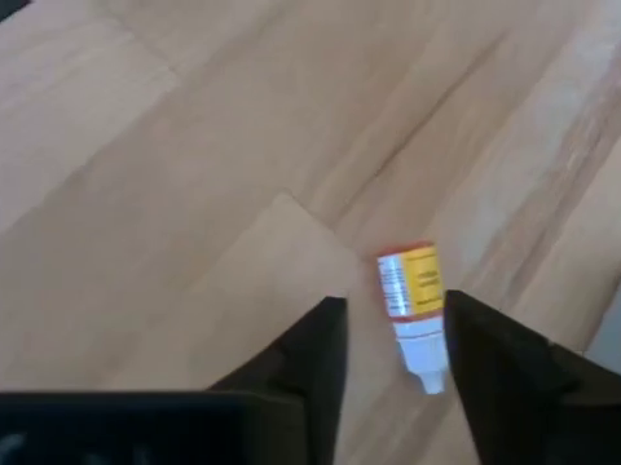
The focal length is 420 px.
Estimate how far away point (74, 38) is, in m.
0.128
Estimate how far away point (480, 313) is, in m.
0.089
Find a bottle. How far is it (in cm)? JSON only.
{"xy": [408, 264], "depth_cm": 13.1}
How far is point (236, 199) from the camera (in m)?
0.135
